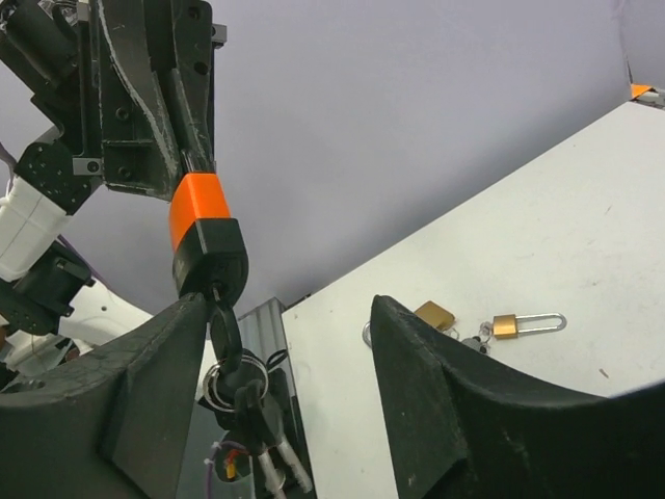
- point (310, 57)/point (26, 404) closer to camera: Point (26, 404)
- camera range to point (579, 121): 846 mm
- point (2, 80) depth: 583 mm
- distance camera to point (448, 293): 678 mm
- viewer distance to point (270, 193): 778 mm
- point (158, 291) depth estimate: 822 mm
